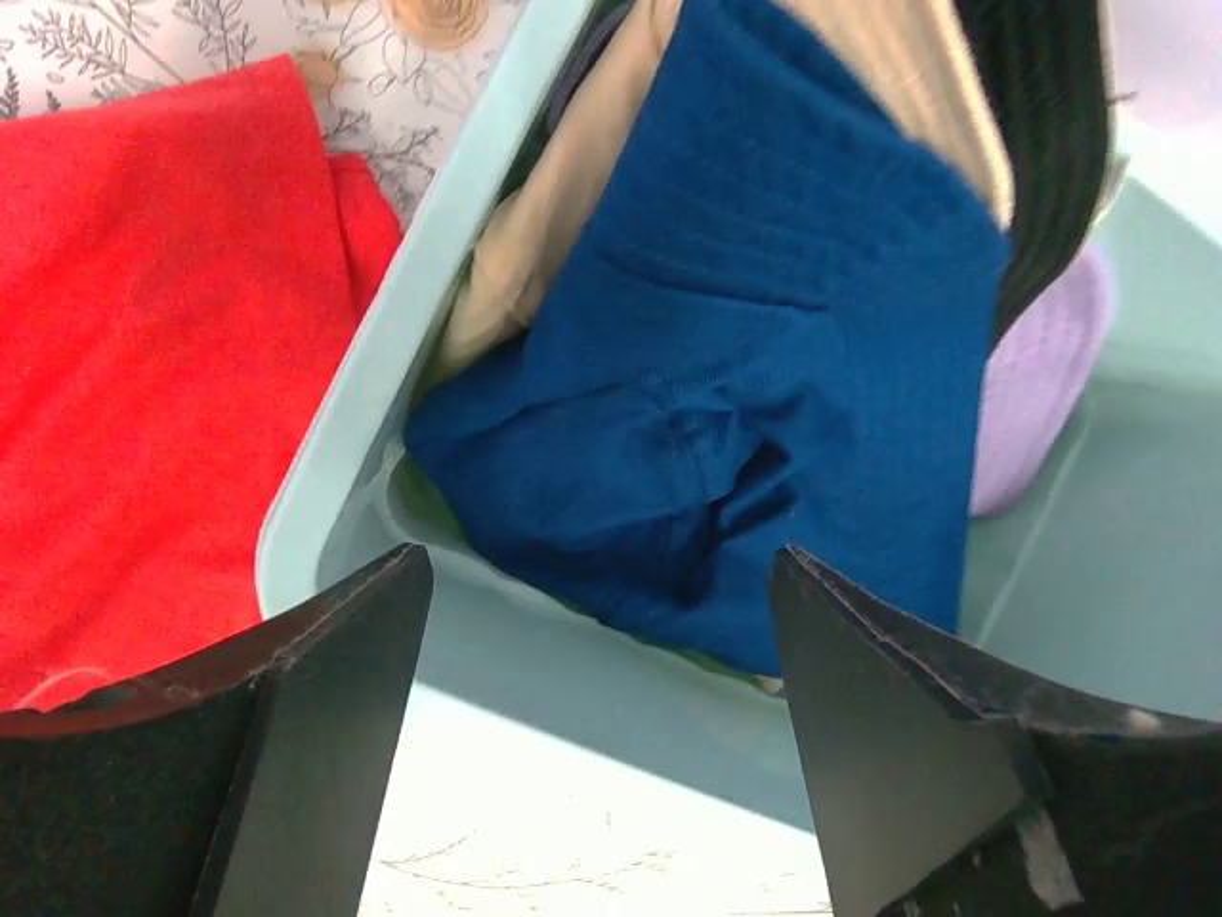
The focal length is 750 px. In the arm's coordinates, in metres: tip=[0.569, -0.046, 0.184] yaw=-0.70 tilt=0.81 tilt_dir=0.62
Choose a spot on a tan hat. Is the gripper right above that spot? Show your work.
Tan hat: at (905, 48)
Where the gripper would land: (527, 497)
Offset right in the picture ≈ 0.057 m
Offset up in the picture ≈ 0.099 m
Picture right, in the arm's axes = (cos(yaw), sin(yaw)) = (cos(-0.70), sin(-0.70)) = (0.765, -0.644)
Picture up, in the arm's axes = (-sin(yaw), cos(yaw)) = (0.644, 0.765)
Move = offset right · picture right + offset up · picture up = 0.057 · (0.765, -0.644) + 0.099 · (0.644, 0.765) = (0.107, 0.039) m
Target = tip + move = (0.569, -0.046) + (0.107, 0.039) = (0.676, -0.007) m
Distance to move = √(0.107² + 0.039²) = 0.114 m
Lined up (within 0.02 m)? 0.114 ≥ 0.02, so no
